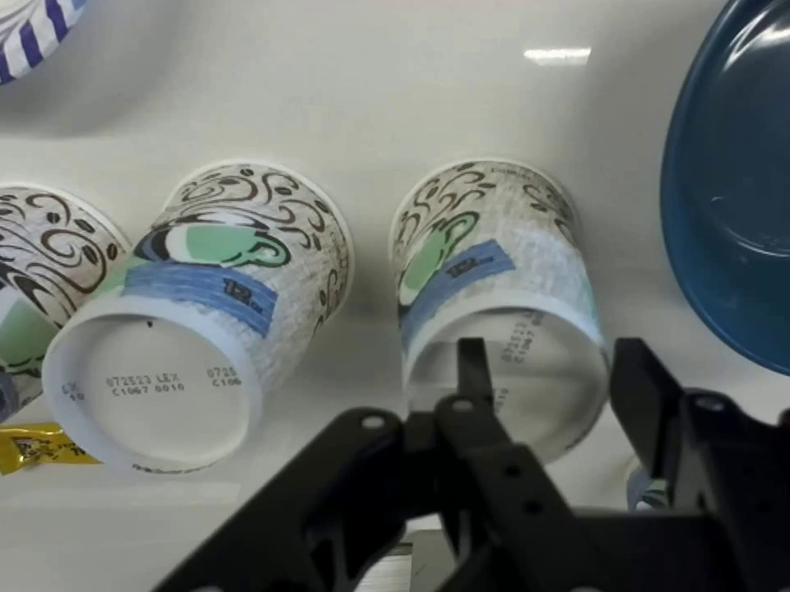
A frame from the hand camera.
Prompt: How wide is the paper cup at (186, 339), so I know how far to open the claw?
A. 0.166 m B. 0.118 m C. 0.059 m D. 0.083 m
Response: C

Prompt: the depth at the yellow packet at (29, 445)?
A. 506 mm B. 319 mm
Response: B

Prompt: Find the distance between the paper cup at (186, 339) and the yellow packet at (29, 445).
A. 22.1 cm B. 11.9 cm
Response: A

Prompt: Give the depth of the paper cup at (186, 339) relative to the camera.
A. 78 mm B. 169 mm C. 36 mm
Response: B

